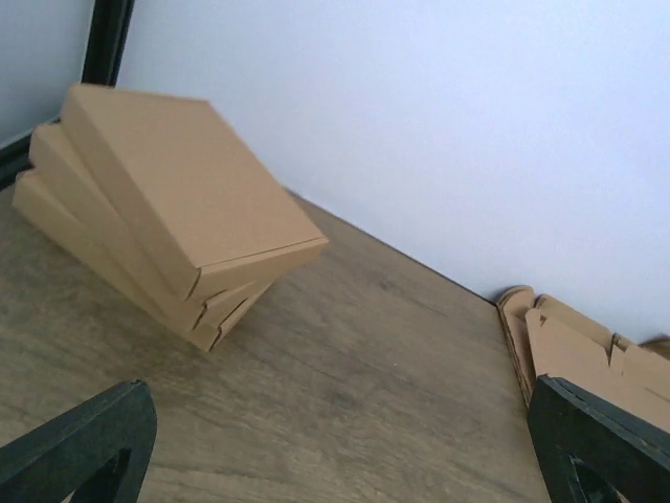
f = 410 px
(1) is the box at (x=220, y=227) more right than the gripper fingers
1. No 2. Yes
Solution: 1.
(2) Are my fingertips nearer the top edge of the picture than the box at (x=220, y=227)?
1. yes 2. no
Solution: 2.
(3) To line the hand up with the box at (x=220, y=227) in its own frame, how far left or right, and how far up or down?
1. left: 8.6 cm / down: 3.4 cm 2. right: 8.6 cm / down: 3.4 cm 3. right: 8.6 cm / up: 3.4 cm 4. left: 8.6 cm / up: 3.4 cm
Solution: 1.
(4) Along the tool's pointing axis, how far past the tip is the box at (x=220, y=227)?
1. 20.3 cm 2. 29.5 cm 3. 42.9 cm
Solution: 1.
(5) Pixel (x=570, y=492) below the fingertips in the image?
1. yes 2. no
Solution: 1.
